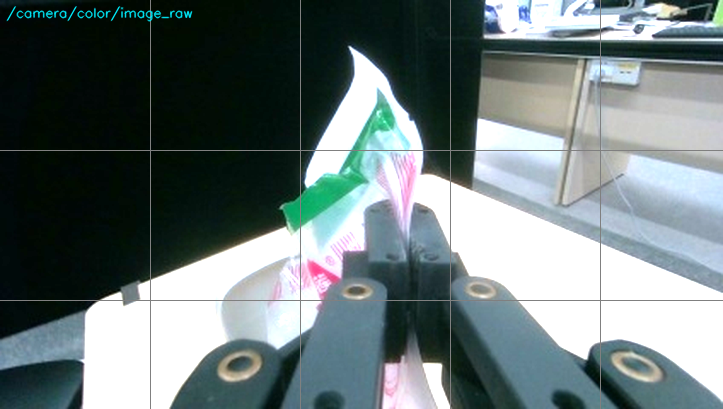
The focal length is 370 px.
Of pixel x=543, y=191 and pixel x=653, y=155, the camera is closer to pixel x=653, y=155.
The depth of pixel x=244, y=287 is 0.2 metres.
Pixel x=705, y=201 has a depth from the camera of 1.7 metres.
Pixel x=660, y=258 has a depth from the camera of 1.4 metres.
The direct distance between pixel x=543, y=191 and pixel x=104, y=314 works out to 1.9 metres.
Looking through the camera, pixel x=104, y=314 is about 0.5 metres away.
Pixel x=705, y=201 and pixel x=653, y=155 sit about 0.6 metres from each other.
